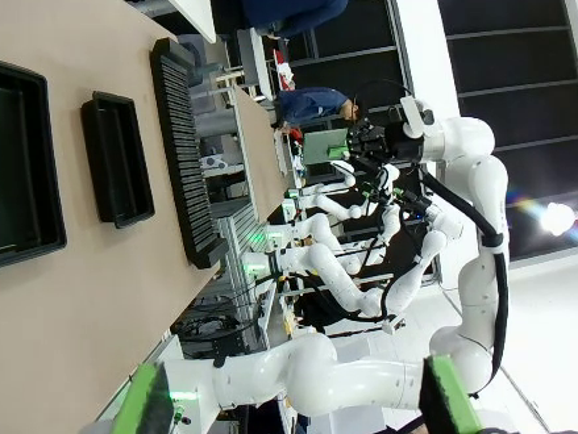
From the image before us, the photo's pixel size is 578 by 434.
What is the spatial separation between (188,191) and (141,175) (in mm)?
254

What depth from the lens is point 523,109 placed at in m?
5.323

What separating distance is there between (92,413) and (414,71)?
17.187 feet

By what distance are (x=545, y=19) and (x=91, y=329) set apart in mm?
6296

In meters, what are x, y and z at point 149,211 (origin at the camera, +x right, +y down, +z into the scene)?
(-0.218, -0.009, 0.722)

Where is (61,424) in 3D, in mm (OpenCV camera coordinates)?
(-238, 216, 425)

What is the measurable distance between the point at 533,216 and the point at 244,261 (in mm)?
4877

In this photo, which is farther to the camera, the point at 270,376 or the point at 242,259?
the point at 242,259

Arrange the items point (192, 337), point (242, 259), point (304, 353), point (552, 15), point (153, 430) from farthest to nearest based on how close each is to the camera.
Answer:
point (552, 15) → point (192, 337) → point (242, 259) → point (304, 353) → point (153, 430)

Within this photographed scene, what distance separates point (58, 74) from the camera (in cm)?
54.1

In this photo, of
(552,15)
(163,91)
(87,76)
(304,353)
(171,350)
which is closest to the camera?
(87,76)

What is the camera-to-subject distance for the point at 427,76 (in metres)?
5.105

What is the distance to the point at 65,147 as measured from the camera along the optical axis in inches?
21.45

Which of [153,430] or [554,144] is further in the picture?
[554,144]

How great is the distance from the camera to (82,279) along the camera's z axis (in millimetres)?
541

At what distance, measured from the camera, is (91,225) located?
0.586 m

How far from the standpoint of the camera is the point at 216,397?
979mm

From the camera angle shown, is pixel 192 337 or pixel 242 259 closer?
pixel 242 259

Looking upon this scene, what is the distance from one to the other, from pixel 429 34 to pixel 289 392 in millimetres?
4993

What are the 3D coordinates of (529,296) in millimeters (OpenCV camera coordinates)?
(2761, 912, 4932)

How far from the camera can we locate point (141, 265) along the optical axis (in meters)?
0.722

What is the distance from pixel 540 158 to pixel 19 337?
20.193ft

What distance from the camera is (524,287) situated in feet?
16.900
